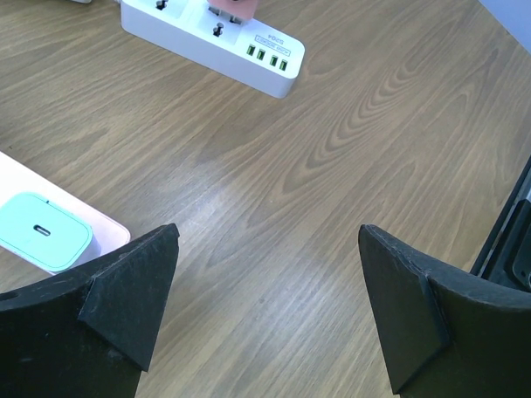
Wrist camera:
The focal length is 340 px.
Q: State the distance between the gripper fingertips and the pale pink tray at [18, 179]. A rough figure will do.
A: The fingertips are 6 inches from the pale pink tray at [18, 179].
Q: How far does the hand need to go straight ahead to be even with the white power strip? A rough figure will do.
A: Around 8 inches to go.
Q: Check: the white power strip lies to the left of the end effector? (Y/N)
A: Y
